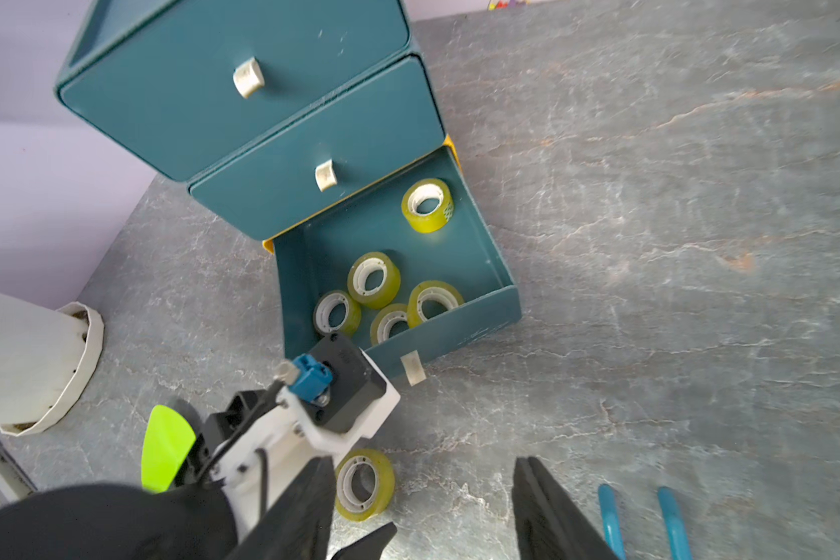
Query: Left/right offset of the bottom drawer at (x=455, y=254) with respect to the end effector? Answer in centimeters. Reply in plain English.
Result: To line the gripper up with the bottom drawer at (x=455, y=254), it needs to move 3.2cm to the right.
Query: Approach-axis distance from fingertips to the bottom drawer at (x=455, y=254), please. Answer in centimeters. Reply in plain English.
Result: For the fingertips to be even with the bottom drawer at (x=455, y=254), the arm must advance 23.5cm.
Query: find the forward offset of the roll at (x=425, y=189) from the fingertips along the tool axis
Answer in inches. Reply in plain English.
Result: The remaining forward travel before the fingers are even with the roll at (x=425, y=189) is 11.0in.
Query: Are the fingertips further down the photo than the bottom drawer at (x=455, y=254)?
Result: Yes.
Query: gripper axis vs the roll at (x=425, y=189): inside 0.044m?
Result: Yes
